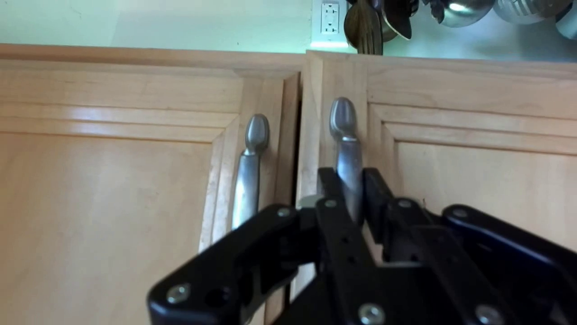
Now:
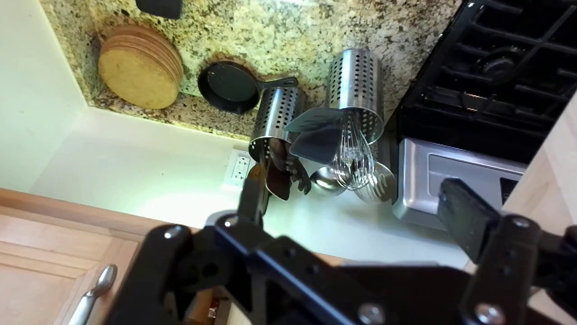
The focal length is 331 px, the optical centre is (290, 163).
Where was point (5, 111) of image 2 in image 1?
out of view
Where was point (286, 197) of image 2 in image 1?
[409, 36]
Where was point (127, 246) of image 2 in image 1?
[269, 87]
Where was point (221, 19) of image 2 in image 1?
out of view
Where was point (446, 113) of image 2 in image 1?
out of view
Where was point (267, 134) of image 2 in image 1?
out of view
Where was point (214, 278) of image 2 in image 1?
on the gripper
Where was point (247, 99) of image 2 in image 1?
out of view
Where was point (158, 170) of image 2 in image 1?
[232, 39]
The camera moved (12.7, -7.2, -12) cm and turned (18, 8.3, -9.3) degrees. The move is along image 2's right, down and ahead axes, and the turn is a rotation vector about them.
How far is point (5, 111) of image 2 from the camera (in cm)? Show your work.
Match in image 1: out of view, so can't triangulate
Depth ≈ 59.7 cm
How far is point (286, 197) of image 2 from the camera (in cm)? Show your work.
Match in image 1: (409, 36)
Lens distortion: small
Without the rotation = (409, 36) rotated by (-18, -8.3, 9.3) degrees = (361, 163)
Shift in x = 361 − 286 = 75 px
Pixels from centre = 361 − 290 = 71 px
Depth = (focal length × move right − pixels from centre × move ahead) / shift = (331 × 12.7 − 71 × (-12)) / 75 = (4203.7 − (-852)) / 75 = 5055.7 / 75 = 67.4 cm
